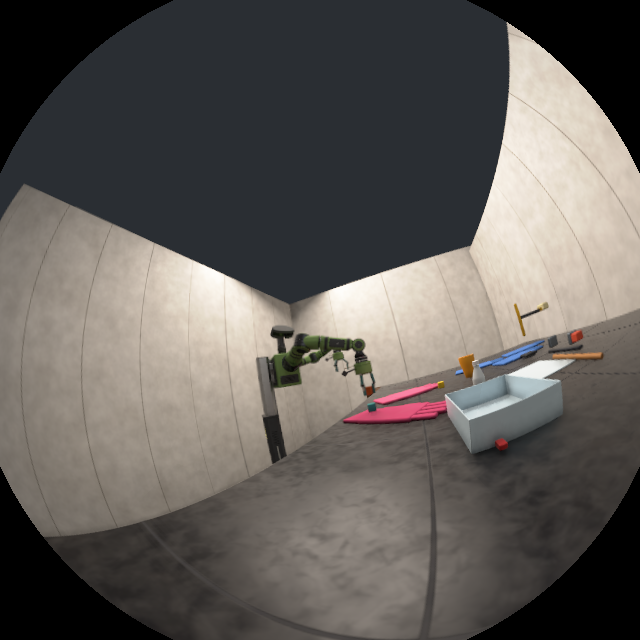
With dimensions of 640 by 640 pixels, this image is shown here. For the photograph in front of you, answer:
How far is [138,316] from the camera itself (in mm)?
1396

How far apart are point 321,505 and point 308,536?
0.084 metres

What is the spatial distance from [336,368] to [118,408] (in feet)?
5.888

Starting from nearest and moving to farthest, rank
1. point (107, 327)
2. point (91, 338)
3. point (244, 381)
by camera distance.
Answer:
point (91, 338), point (107, 327), point (244, 381)

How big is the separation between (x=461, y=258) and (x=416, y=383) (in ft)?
8.268

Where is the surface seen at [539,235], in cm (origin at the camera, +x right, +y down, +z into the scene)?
(192.2, -74.0, 102.6)

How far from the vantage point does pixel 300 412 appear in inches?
132.51

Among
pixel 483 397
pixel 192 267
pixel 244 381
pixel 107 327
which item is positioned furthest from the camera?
pixel 244 381

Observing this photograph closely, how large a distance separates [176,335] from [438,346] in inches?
134.47

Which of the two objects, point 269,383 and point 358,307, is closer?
point 269,383

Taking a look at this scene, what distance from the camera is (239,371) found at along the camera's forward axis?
7.981 feet

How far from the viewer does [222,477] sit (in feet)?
5.289

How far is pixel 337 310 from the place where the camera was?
3684 mm

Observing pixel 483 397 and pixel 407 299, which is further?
pixel 407 299

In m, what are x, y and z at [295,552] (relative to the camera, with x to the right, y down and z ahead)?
(-0.029, 0.274, 0.139)

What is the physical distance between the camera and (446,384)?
114.1cm

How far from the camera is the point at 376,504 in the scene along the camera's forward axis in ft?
0.741

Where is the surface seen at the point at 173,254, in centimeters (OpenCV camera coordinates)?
(-162.5, -72.7, 188.6)

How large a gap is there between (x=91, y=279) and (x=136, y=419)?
3.945 feet

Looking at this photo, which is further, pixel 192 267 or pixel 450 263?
pixel 450 263

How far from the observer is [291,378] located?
135.8 centimetres

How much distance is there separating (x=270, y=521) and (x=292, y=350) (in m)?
0.929

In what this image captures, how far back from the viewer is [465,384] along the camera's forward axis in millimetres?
927
